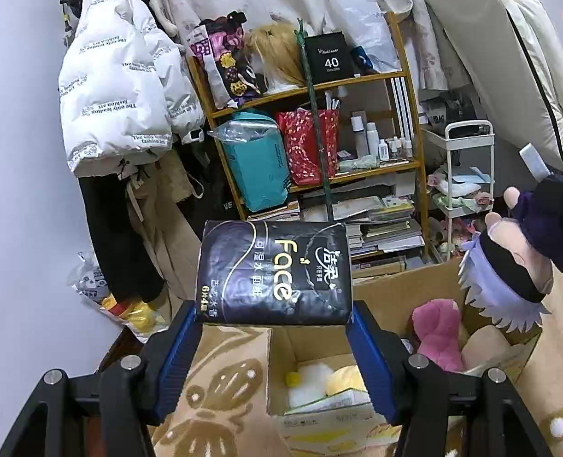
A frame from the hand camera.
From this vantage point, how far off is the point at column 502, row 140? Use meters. roughly 1.046 m
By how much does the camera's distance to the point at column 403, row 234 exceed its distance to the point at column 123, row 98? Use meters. roughly 0.508 m
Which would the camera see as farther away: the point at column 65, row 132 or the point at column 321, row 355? the point at column 65, row 132
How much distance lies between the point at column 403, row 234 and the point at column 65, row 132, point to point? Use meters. roughly 1.153 m
